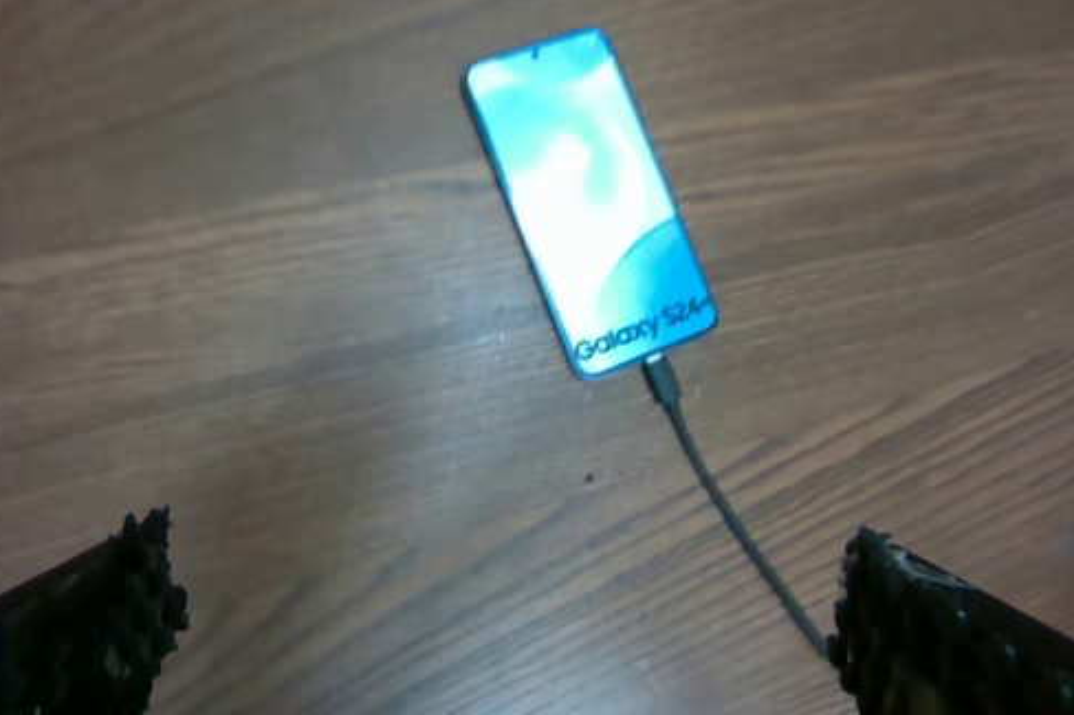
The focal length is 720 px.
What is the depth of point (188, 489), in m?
0.30
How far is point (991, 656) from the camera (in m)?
0.07
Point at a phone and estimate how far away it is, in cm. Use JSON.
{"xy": [560, 122], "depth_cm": 34.0}
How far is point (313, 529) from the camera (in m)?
0.31
